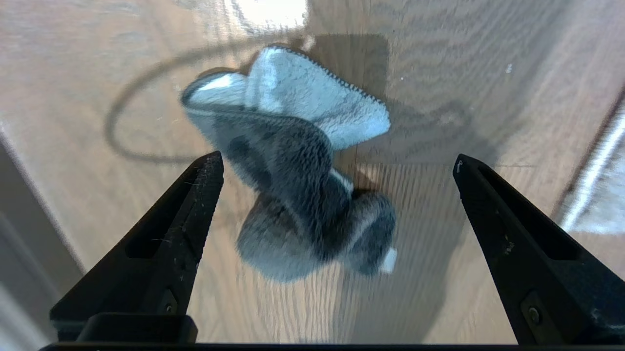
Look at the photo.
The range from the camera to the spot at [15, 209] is 9.1 in.
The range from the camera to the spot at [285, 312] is 13.0 in.
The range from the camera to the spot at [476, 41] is 6.7 in.
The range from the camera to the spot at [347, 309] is 12.7 in.
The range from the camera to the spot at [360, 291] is 12.1 in.
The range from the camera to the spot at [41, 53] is 7.1 in.
